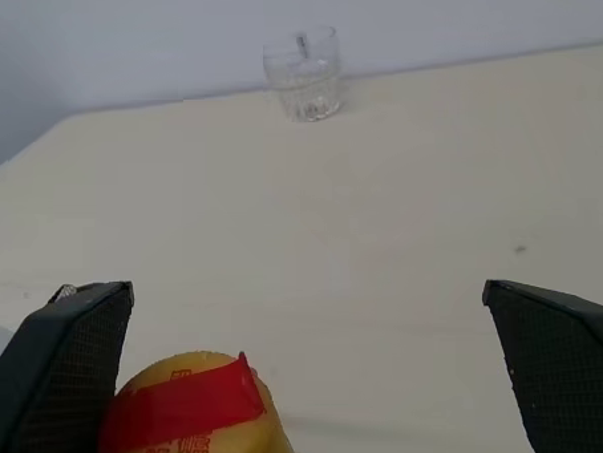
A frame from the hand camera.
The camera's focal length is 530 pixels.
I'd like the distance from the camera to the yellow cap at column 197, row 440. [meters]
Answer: 0.076 m.
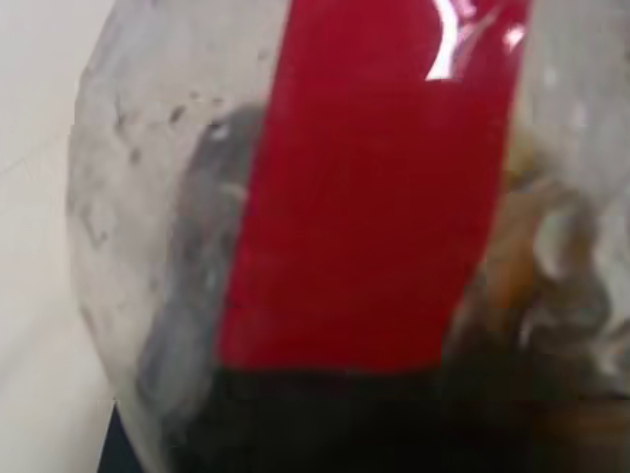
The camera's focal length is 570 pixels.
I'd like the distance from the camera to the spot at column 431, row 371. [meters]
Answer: 0.063 m.
